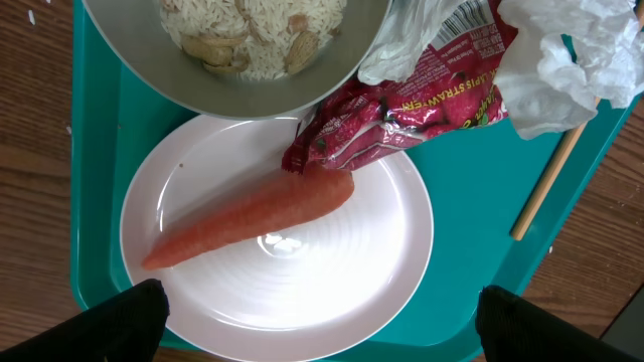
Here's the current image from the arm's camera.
Sweeping the gripper from the image's right edge toward its left edge, which object does it meet first, the crinkled red plastic wrapper seen at column 403, row 111 or the small tapered orange carrot seen at column 252, row 215?

the crinkled red plastic wrapper

A hand sweeping in sideways from the right side of the frame would come level with which one first, the small tapered orange carrot seen at column 252, row 215 or the crinkled red plastic wrapper seen at column 403, row 111?

the crinkled red plastic wrapper

